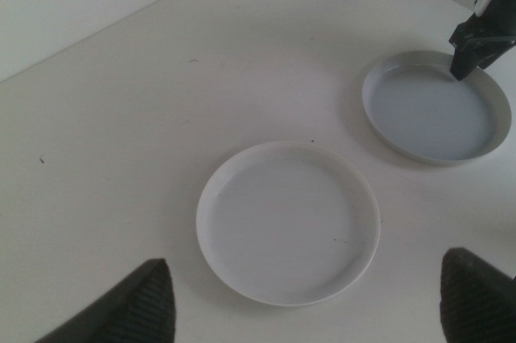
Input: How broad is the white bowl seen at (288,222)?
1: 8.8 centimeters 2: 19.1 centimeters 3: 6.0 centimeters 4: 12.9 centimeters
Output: 2
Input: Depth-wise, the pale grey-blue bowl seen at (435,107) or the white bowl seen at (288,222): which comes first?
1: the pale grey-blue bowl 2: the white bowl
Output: 2
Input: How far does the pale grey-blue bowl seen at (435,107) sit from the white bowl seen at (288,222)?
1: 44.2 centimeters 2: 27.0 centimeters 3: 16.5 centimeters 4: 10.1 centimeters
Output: 2
